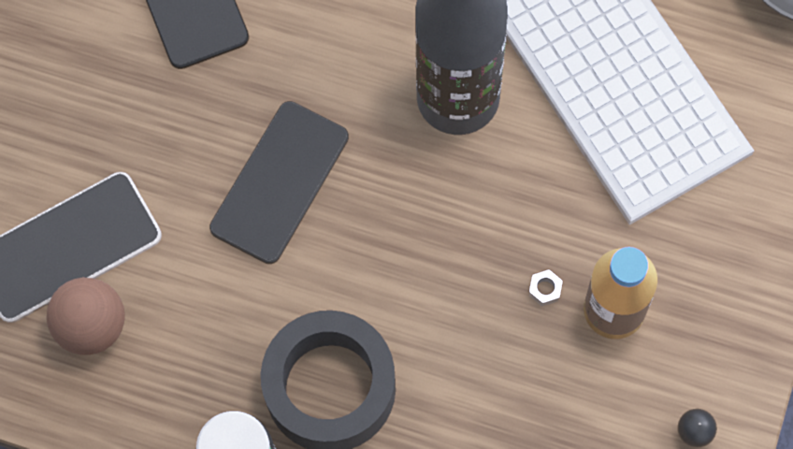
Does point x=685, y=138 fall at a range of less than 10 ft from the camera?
yes
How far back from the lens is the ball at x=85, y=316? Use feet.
5
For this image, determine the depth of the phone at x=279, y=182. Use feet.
6
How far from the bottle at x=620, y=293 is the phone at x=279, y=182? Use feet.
1
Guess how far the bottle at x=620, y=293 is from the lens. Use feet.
5
